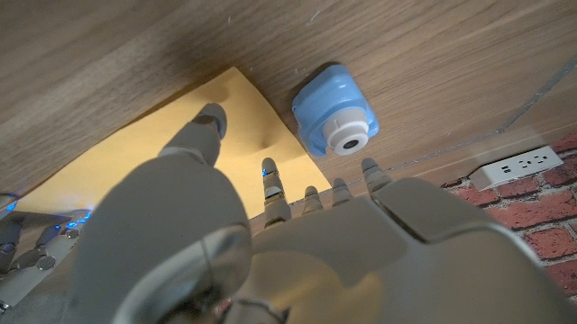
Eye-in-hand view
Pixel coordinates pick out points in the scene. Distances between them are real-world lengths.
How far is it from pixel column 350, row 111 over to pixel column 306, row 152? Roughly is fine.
About 10 centimetres.
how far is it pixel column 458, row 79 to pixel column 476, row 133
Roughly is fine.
About 18 centimetres.
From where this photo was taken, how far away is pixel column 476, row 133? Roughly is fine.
About 32 centimetres.
